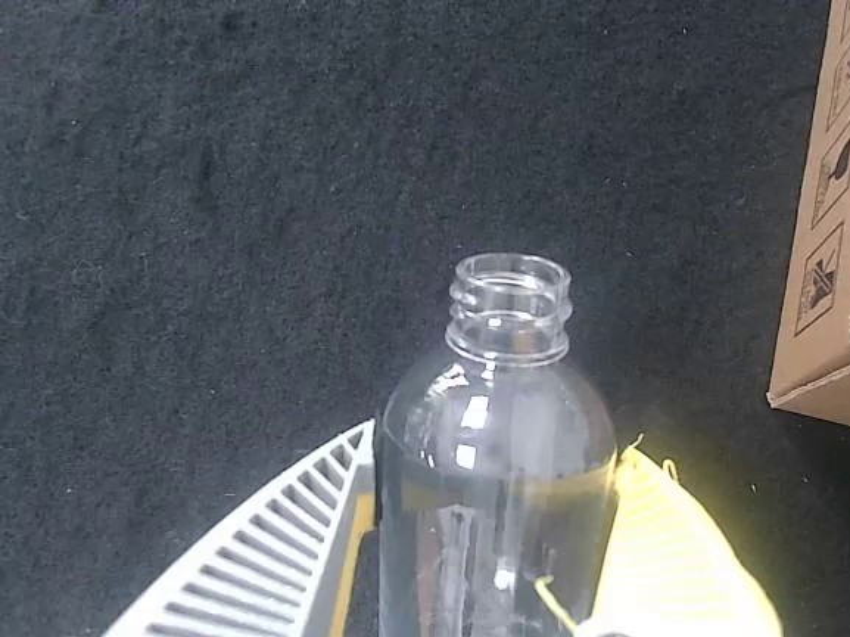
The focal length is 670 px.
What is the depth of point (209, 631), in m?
0.082
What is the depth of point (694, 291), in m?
0.200
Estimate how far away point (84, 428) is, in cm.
20.2
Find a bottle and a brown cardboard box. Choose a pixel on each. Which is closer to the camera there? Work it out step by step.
Bottle: pixel (495, 441), depth ≈ 10.7 cm
Brown cardboard box: pixel (843, 375), depth ≈ 14.7 cm
Comparison: 10.7 < 14.7
Closer: bottle
